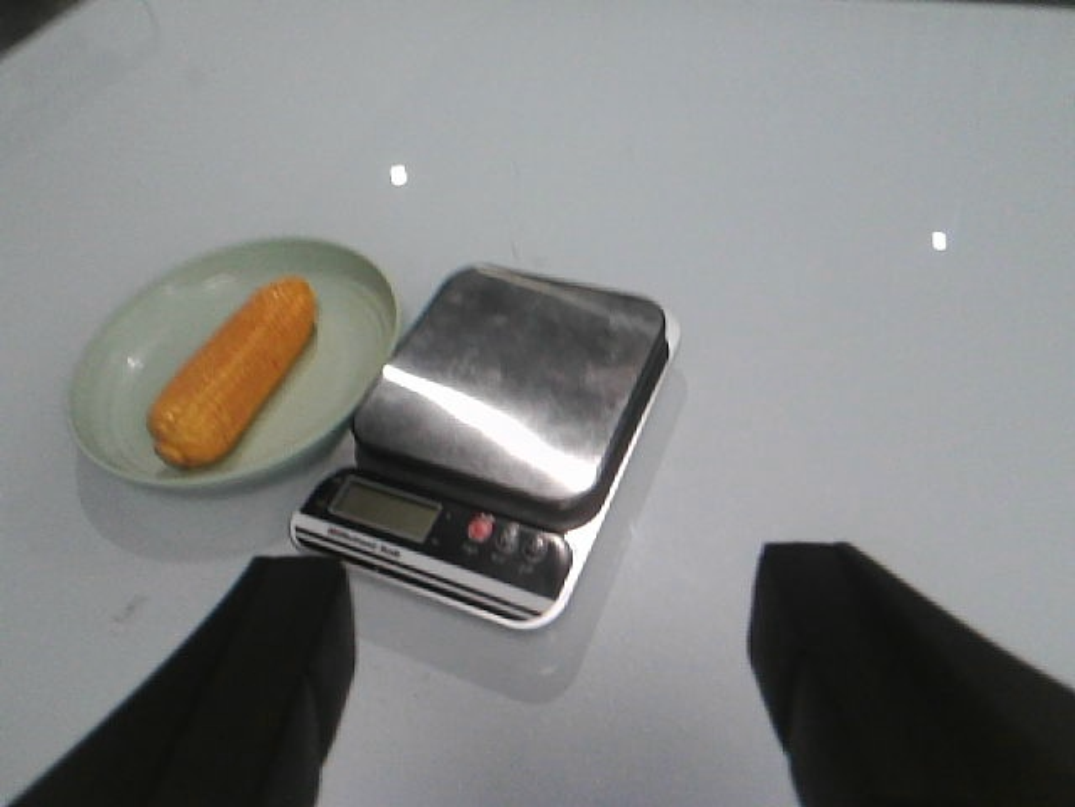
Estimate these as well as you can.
the corn depth: 458 mm
grip width for the corn: 46 mm
measured depth of the scale: 427 mm
the corn estimated length: 134 mm
the scale @ [511, 384]–the corn @ [234, 370] distance: 157 mm
